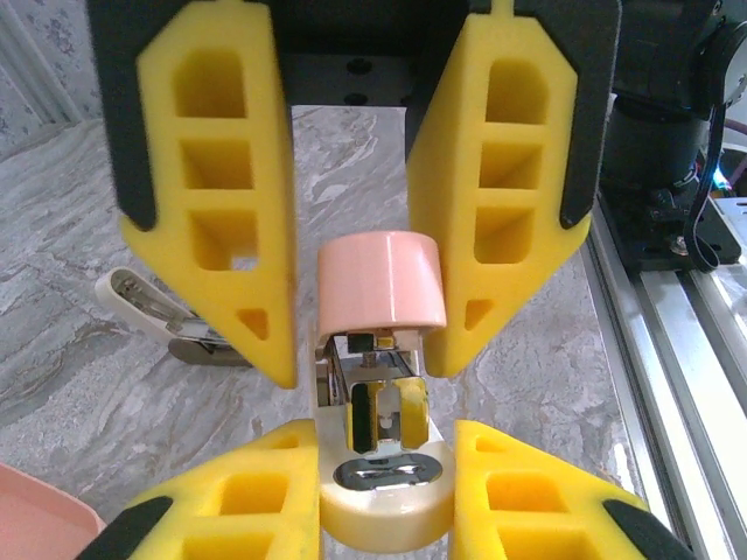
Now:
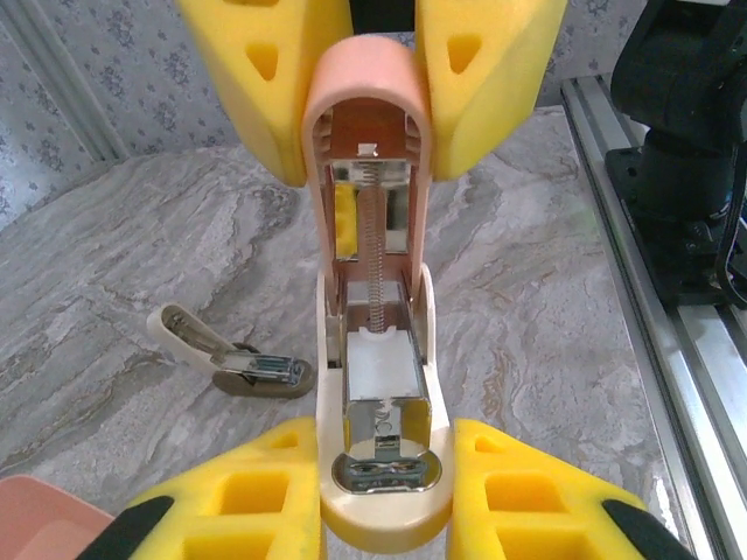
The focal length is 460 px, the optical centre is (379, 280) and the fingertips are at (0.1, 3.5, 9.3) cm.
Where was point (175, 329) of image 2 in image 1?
[127, 295]
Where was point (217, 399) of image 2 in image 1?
[174, 368]
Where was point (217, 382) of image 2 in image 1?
[173, 350]
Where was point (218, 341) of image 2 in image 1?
[175, 308]
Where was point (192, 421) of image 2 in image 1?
[147, 391]
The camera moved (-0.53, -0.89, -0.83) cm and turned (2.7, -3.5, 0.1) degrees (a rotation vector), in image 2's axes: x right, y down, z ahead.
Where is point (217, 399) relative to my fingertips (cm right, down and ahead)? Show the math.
Same point in image 1: (174, 368)
Lens distortion: small
Without the rotation = (174, 368) rotated by (-2.7, 3.5, -0.1) degrees = (205, 389)
Parallax in x = 205 - 217 = -12 px
Pixels from centre = 205 - 379 = -174 px
Depth = (focal length * move right - pixels from centre * move ahead) / parallax = (460 * (-0.53) - (-174) * (-0.83)) / (-12) = (-243.8 - 144.42) / (-12) = -388.22 / (-12) = 32.4 cm
Right of the camera = (x - centre x) * depth / focal length = (217 - 379) * 32.4 / 460 = -11.4 cm
Down from the camera = (y - centre y) * depth / focal length = (399 - 280) * 32.4 / 460 = 8.4 cm
Offset = (right, down, depth) - fingertips = (-11.4, 8.4, 32.4) - (0.1, 3.5, 9.3) = (-11.5, 4.9, 23.1) cm
Would the fingertips close on that exact spot? no
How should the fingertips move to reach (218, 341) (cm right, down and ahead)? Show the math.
Same point in image 1: (175, 308)
Lens distortion: small, but the shift is too small to rely on once the turn is undone
Depth by eye ≈ 31.1 cm
Right of the camera = (x - centre x) * depth / focal length = (218 - 379) * 31.1 / 460 = -10.9 cm
Down from the camera = (y - centre y) * depth / focal length = (341 - 280) * 31.1 / 460 = 4.1 cm
Offset = (right, down, depth) - fingertips = (-10.9, 4.1, 31.1) - (0.1, 3.5, 9.3) = (-11.0, 0.6, 21.8) cm
Would the fingertips close on that exact spot? no
